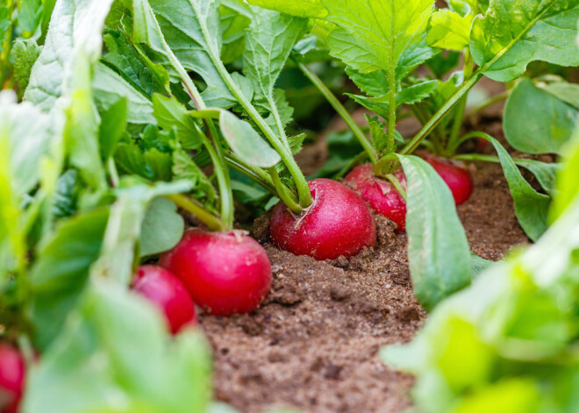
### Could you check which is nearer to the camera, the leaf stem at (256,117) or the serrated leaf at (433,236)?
serrated leaf

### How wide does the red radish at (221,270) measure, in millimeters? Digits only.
30

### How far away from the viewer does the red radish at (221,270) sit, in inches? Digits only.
9.6

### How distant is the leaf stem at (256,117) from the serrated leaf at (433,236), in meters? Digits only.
0.078

